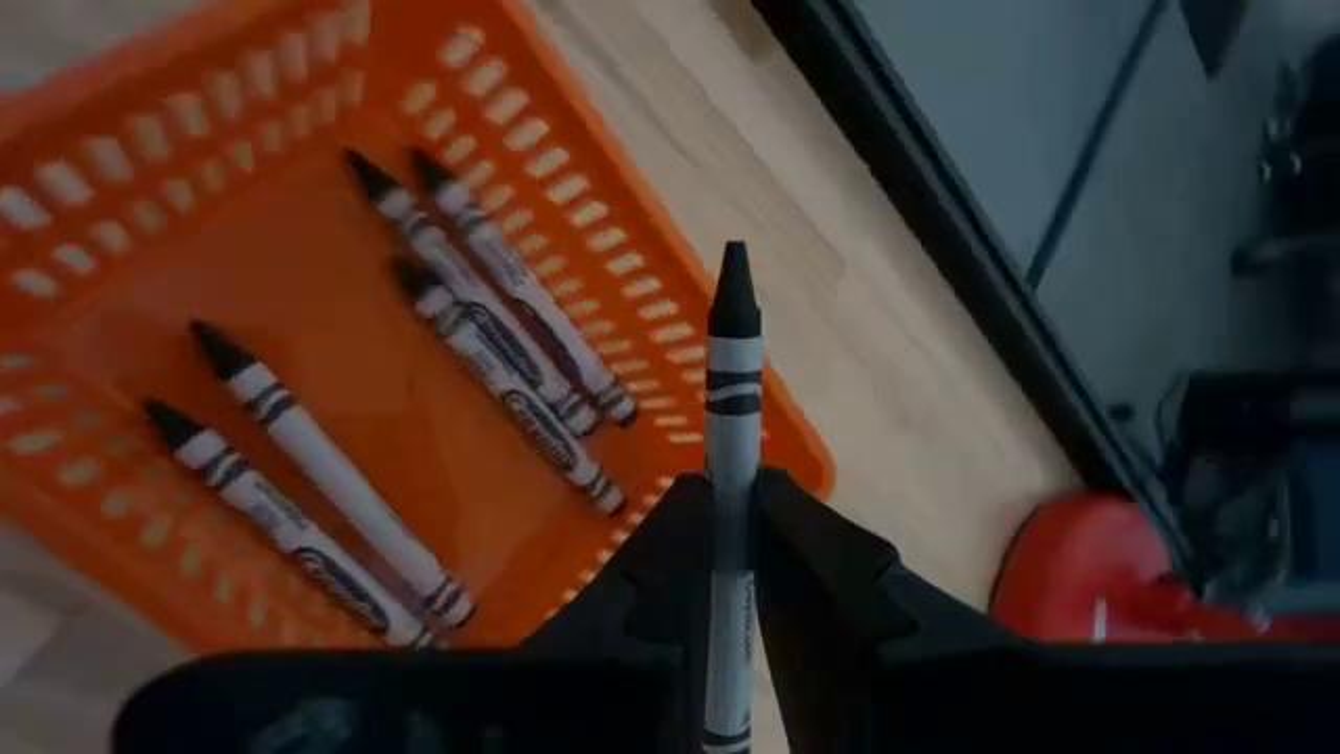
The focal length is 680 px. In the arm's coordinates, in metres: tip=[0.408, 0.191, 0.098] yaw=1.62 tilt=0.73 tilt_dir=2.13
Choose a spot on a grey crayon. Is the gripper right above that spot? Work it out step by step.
Grey crayon: pixel (729, 482)
Going straight down, the gripper lands at: (504, 450)
Gap right in the image ≈ -0.009 m (as if seen from straight overhead; perspective puts the point's pixel right of the landing spot)
Gap up in the image ≈ 0.004 m
Image right, in the arm's axes = (cos(yaw), sin(yaw)) = (cos(1.62), sin(1.62)) = (-0.049, 0.999)
Image up, in the arm's axes = (-sin(yaw), cos(yaw)) = (-0.999, -0.049)
Move = gap right · image right + gap up · image up = -0.009 · (-0.049, 0.999) + 0.004 · (-0.999, -0.049) = (-0.004, -0.009) m
Target = tip + move = (0.408, 0.191) + (-0.004, -0.009) = (0.404, 0.182) m
Distance to move = √((-0.004)² + (-0.009)²) = 0.010 m
Lined up (within 0.02 m)? 0.010 < 0.02, so yes
